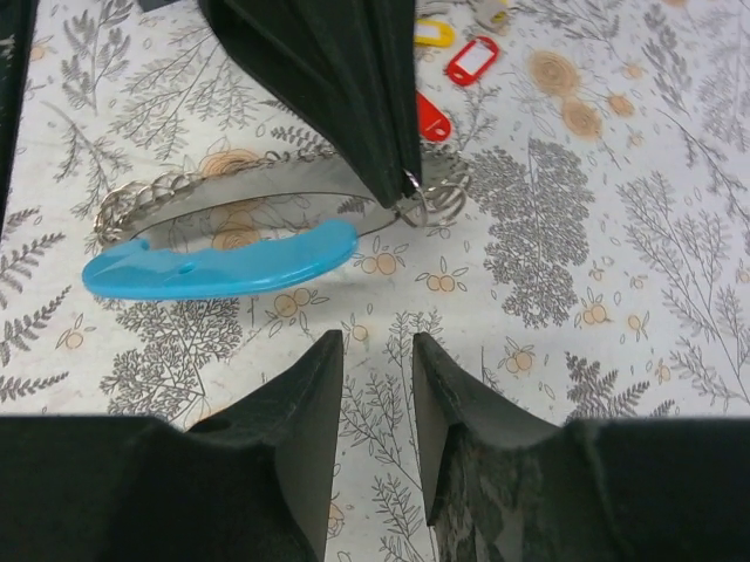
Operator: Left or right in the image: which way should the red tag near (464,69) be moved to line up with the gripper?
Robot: left
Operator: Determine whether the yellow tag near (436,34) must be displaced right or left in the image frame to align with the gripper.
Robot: left
